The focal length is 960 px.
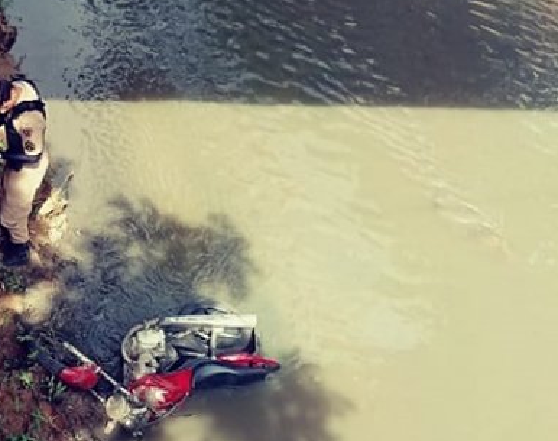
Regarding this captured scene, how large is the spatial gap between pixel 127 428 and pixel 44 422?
67 cm

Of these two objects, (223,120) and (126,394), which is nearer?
(126,394)

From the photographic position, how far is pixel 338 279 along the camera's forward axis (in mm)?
9354

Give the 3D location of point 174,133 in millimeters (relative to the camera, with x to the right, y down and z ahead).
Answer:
(-1105, -915, 10112)

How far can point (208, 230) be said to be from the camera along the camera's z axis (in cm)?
930

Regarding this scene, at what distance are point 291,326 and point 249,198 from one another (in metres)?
1.55

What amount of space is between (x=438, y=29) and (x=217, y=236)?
4.75 m

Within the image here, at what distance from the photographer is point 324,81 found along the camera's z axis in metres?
11.2

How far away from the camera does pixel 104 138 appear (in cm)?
981

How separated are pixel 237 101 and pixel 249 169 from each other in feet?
3.44

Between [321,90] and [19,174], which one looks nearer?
[19,174]

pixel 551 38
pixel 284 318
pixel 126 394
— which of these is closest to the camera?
pixel 126 394

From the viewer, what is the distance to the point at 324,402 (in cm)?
844

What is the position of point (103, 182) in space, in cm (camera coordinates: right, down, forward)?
(-172, -37, 936)

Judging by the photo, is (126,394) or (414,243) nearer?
(126,394)

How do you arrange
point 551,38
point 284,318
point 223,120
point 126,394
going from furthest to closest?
point 551,38
point 223,120
point 284,318
point 126,394

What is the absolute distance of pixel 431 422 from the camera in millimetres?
8560

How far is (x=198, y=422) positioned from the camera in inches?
314

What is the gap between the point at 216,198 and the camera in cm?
964

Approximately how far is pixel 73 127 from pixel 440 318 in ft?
13.6

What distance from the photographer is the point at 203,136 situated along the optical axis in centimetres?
1023

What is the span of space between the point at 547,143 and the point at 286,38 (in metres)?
3.27

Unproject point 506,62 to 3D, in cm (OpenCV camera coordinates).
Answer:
(281, -195, 1212)
